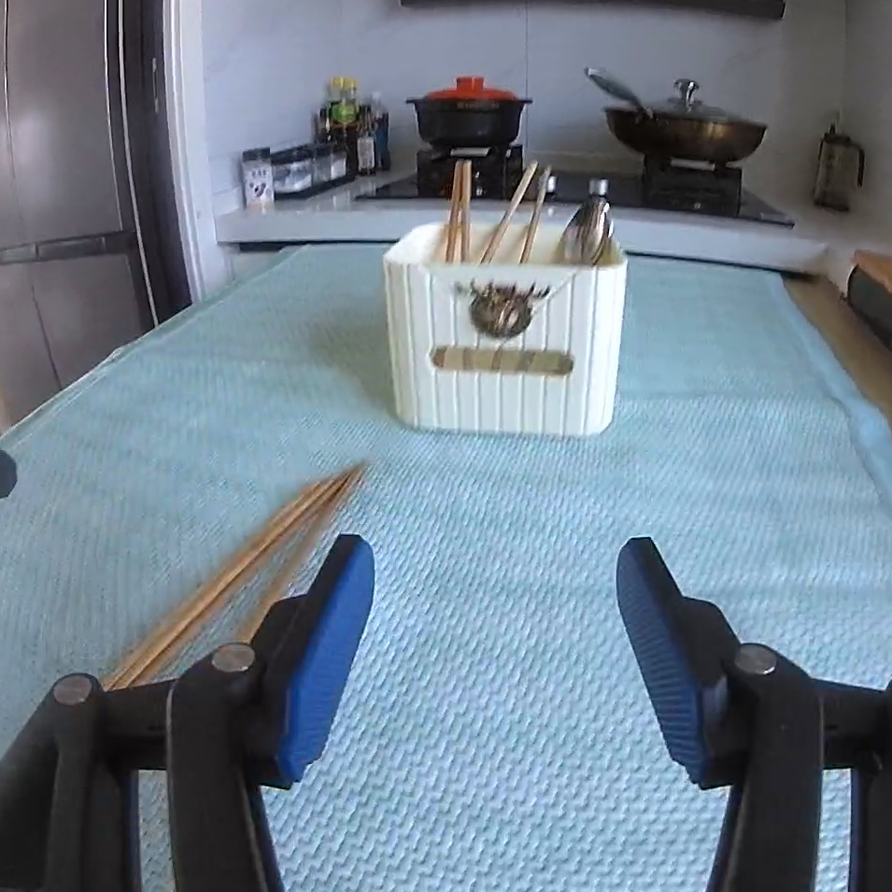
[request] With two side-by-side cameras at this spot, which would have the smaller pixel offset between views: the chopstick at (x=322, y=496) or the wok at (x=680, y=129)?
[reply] The wok.
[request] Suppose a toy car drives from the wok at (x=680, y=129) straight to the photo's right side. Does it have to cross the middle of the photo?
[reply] No.
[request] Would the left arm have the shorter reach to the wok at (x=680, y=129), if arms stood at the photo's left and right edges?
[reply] No.
